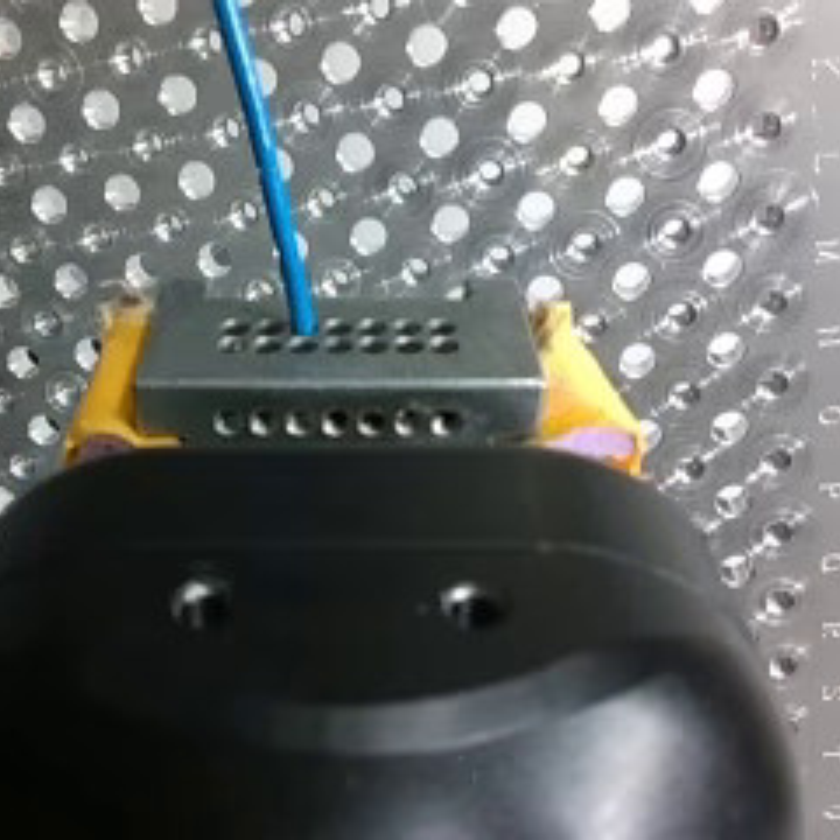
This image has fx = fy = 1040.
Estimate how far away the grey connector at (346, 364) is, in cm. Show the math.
True size: about 4.7 cm
Endpoints: (138, 364), (537, 364)
Size in the image = 537 - 138 = 399 px
Distance from the camera = focal length * true size / size in the image = 1040 * 4.7 / 399 = 12.3 cm
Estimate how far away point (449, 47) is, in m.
0.237
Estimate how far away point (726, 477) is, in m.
0.263
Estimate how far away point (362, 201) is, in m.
0.254
